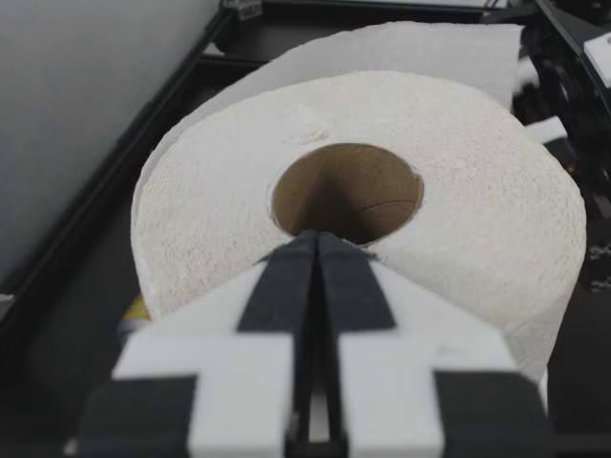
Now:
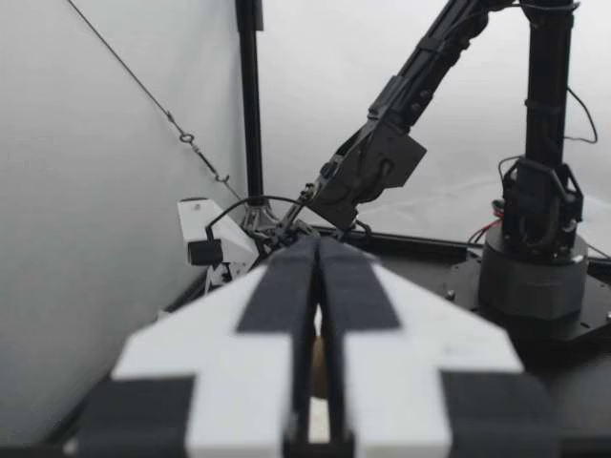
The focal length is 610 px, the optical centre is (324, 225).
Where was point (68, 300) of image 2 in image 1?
[18, 103]
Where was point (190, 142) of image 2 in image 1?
out of view
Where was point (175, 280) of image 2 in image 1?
[150, 71]
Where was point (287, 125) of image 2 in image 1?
out of view
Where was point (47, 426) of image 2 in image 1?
[27, 244]
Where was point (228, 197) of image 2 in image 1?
out of view
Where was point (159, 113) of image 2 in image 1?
out of view
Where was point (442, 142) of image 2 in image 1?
out of view
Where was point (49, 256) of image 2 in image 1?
out of view
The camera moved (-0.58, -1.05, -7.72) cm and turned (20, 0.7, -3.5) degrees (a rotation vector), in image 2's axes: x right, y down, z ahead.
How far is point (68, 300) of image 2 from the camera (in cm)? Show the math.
Match in image 1: (18, 103)
Lens distortion: small
Corrected for the turn = (18, 103) rotated by (-20, -0.7, 3.5) degrees = (14, 299)
Parallax in x = 14 − 68 = -54 px
Pixels from centre = 14 − 324 = -310 px
Depth = (focal length × move right − pixels from centre × move ahead) / parallax = (610 × (-0.58) − (-310) × (-7.72)) / (-54) = (-353.8 − 2393.2) / (-54) = -2747 / (-54) = 50.9 cm
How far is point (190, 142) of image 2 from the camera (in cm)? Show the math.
Match in image 1: out of view, so can't triangulate
Depth ≈ 66.7 cm
